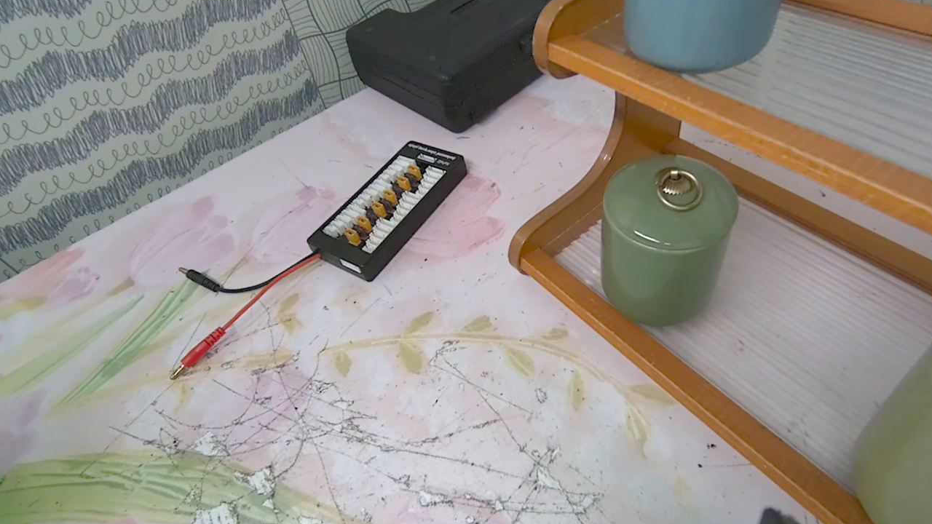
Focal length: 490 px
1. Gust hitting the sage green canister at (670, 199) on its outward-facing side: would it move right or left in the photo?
left
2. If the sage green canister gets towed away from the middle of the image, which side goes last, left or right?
left
